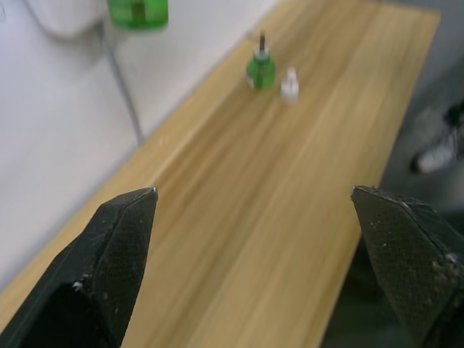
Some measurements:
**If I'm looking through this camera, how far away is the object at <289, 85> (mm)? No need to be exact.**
445

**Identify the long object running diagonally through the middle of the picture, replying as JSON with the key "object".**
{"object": "wooden counter or tabletop"}

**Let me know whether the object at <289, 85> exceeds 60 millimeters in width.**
No.

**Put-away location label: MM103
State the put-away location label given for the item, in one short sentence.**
The put-away location label is MM103.

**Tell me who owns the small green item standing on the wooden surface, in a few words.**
Can't tell from the photo.

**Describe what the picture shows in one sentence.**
A blurry, tilted view past two dark gripper fingers shows a long wooden surface against a white wall, with a small green item and a small white item standing on it.

